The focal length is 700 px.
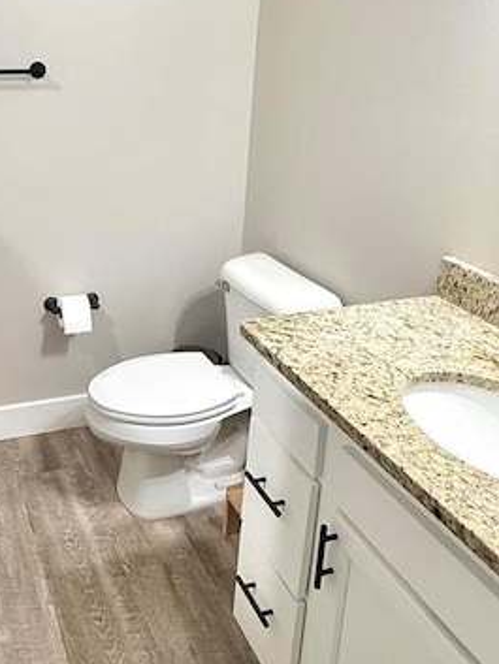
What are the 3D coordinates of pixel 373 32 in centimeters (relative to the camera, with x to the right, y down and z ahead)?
(33, -80, 185)

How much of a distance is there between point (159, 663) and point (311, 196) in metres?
1.33

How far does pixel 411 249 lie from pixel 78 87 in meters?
1.13

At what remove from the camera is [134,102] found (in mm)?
2230

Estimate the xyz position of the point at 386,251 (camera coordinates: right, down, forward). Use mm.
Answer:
(352, -232, 1960)

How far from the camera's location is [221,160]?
248 cm

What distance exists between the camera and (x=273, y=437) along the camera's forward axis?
4.94 ft

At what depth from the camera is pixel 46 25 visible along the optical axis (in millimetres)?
1982

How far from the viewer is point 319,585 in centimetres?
144

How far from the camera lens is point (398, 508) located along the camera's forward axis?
3.93ft

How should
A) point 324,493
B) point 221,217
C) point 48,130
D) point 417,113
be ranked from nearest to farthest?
point 324,493
point 417,113
point 48,130
point 221,217

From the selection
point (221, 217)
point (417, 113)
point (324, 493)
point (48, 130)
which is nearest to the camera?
point (324, 493)

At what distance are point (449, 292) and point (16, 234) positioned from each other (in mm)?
1326

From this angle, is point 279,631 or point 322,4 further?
point 322,4

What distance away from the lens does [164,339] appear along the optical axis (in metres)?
2.68

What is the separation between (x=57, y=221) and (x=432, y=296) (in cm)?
119

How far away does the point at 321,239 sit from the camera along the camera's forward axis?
221 centimetres

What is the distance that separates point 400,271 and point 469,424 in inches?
22.4

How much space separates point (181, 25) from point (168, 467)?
143 cm

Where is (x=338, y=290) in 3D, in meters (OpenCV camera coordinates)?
(0.25, -0.14, 2.17)

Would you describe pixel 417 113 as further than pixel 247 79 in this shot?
No

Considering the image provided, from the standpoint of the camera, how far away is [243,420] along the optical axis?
2.49m

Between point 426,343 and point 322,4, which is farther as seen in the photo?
point 322,4
